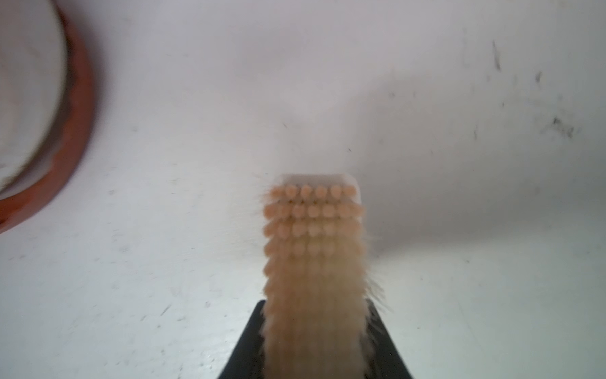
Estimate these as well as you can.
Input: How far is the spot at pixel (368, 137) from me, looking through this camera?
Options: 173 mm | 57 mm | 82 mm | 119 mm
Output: 173 mm
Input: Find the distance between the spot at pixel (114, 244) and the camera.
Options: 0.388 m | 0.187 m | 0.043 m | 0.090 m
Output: 0.187 m
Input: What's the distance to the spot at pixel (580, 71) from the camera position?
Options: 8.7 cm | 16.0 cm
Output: 16.0 cm
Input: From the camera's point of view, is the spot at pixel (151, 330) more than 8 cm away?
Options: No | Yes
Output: Yes
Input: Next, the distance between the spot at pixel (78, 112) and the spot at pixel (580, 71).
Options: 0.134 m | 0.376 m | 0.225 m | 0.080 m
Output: 0.376 m
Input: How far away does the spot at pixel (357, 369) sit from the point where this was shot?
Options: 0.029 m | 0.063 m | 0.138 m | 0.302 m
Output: 0.063 m
